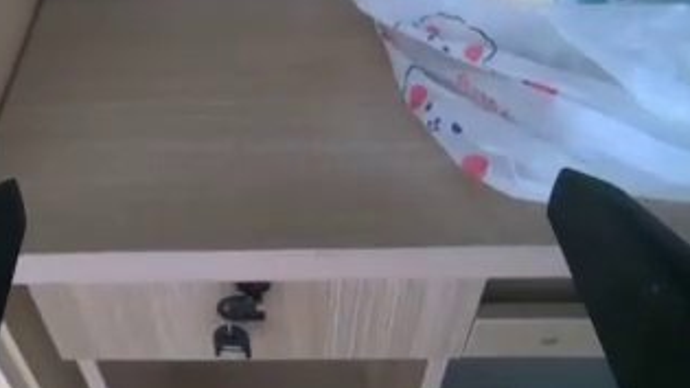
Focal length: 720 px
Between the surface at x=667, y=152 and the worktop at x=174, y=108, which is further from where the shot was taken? The worktop at x=174, y=108
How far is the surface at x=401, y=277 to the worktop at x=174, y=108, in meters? 0.188 meters
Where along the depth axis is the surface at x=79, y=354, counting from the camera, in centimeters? 49.2 centimeters
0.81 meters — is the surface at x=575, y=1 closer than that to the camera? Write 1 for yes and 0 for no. 1
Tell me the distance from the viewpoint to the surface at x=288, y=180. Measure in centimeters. 44.0 centimeters
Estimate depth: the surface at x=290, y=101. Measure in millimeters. 487 millimeters
